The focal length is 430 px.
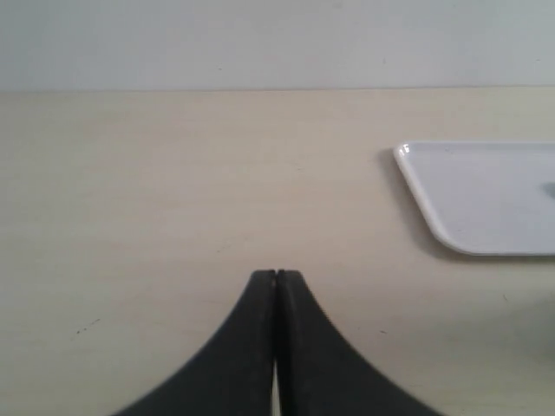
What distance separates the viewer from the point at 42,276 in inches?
13.06

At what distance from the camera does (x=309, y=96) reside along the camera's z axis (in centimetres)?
59.1

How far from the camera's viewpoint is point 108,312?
11.96 inches

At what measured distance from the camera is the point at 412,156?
462 mm

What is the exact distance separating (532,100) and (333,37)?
0.276m

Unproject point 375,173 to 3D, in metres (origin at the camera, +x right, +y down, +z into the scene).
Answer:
(0.103, -0.015, 0.438)

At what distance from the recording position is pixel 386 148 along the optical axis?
0.476 m

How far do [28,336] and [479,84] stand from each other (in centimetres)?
61.9

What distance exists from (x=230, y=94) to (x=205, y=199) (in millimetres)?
241

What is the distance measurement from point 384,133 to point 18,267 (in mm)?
390

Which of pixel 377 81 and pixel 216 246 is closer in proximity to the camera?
pixel 216 246

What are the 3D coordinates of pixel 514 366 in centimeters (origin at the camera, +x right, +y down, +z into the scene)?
(14.8, 11.0, 26.6)

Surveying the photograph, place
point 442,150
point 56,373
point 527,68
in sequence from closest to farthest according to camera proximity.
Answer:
point 56,373 → point 442,150 → point 527,68

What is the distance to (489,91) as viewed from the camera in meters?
0.596

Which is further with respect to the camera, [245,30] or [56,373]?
[245,30]

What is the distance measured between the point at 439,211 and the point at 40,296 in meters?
0.333

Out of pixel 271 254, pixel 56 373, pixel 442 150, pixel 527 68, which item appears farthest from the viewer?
pixel 527 68

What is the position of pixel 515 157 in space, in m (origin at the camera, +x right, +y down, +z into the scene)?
(0.255, -0.033, 0.457)

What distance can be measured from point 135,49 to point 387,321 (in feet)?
1.544

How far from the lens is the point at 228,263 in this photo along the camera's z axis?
1.115 feet

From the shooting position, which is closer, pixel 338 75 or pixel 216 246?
pixel 216 246

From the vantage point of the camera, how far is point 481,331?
0.941 feet

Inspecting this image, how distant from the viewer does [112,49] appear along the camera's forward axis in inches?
22.41
